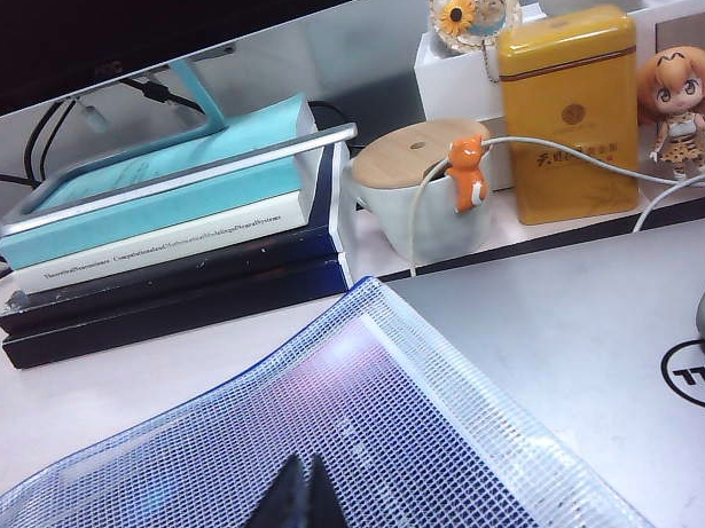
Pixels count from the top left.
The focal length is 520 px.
How far apart are the point at (535, 107) and the point at (245, 164) in real space, point to point, in cm? -> 21.5 cm.
how far apart the cup at (427, 197) and the yellow tin at (569, 113)
Use cm. -> 10.9 cm.
The yellow tin at (569, 113) is how far from the camera, in cm? -> 34.6 cm.
What depth would a depth sensor at the camera report for the cup at (427, 197), in cm? -> 35.0 cm.
distance camera the point at (127, 399)
Use cm. -> 36.7 cm.
Of the point at (245, 164) and the point at (621, 309), which sits deeper in the scene? -> The point at (245, 164).
From the point at (570, 393), how far is the point at (464, 237), in cm? -> 15.5 cm.
which one is more distant the point at (267, 187) or the point at (535, 107) -> The point at (267, 187).
